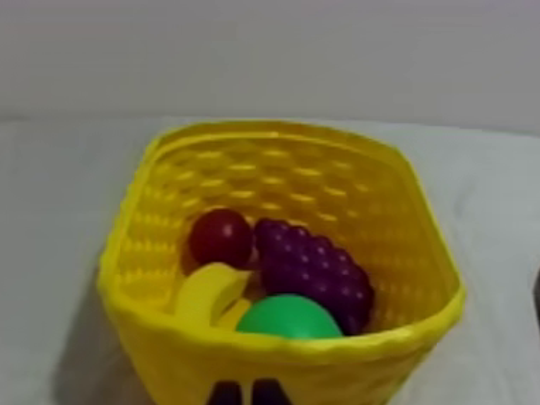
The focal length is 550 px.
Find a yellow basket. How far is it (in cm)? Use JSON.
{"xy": [168, 354], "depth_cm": 25.1}
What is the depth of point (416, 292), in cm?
32.1
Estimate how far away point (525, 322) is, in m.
0.395
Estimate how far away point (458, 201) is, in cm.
53.4
